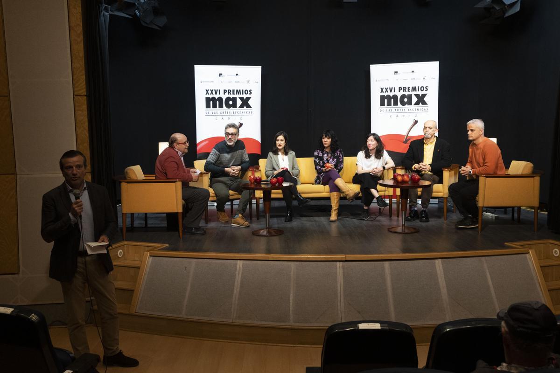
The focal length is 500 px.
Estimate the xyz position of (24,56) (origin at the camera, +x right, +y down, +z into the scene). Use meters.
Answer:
(-2.09, -1.06, 4.05)

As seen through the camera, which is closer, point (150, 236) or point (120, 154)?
point (150, 236)

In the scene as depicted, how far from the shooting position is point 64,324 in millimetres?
4223

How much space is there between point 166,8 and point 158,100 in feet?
4.61

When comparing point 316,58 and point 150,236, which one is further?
point 316,58

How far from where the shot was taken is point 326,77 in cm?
803

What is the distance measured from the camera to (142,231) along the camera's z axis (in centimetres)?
563

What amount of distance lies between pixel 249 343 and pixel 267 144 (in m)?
4.68

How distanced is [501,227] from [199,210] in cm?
344

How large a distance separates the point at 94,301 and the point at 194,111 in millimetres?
4293

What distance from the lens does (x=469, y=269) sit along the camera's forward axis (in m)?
4.12

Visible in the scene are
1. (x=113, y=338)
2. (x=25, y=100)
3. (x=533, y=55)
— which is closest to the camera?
(x=113, y=338)

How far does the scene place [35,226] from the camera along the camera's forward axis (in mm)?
4160

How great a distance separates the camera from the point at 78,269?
3.15 meters

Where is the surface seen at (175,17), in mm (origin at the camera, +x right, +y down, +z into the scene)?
(-1627, -2627, 7703)

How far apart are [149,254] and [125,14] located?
4156 mm

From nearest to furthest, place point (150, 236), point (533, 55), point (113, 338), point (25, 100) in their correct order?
point (113, 338)
point (25, 100)
point (150, 236)
point (533, 55)

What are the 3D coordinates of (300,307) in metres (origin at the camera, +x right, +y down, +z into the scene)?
(0.16, 0.95, 3.88)

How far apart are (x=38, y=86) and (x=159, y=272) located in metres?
1.84

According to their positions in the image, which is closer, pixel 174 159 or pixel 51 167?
pixel 51 167

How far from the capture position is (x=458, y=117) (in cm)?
796

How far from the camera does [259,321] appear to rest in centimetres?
387

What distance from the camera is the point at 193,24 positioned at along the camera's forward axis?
7754 millimetres
